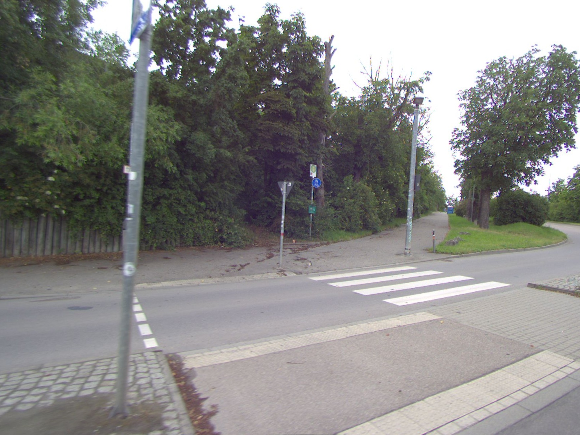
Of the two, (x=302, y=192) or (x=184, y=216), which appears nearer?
(x=184, y=216)

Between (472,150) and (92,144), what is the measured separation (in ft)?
91.8

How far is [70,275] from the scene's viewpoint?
8.13 m

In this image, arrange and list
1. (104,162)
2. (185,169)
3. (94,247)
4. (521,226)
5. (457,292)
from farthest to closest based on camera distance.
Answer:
(521,226)
(185,169)
(94,247)
(104,162)
(457,292)

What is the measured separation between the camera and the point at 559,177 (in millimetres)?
71651

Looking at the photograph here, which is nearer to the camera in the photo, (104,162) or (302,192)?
(104,162)

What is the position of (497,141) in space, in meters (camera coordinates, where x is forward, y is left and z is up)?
(25.33, -15.13, 5.32)

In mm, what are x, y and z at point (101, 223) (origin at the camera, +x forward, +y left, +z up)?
(10831, 5537, -168)

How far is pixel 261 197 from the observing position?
16.5 m

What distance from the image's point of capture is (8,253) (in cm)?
951

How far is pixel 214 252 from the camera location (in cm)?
1183

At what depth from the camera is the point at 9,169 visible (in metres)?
9.06

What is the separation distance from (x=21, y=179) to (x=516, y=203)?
38712 mm

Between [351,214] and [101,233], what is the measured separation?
12578 mm

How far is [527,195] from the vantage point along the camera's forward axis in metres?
34.0

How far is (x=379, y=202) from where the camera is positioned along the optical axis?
2718 cm

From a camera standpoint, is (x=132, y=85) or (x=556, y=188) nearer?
(x=132, y=85)

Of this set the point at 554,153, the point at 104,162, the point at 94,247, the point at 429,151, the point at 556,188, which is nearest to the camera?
the point at 104,162

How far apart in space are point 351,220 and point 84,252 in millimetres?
13057

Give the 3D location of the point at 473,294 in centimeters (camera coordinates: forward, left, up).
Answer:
(674, -357, -145)

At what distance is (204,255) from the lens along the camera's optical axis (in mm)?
11250

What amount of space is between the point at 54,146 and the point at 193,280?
13.4ft

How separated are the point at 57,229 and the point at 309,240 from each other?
9168 millimetres
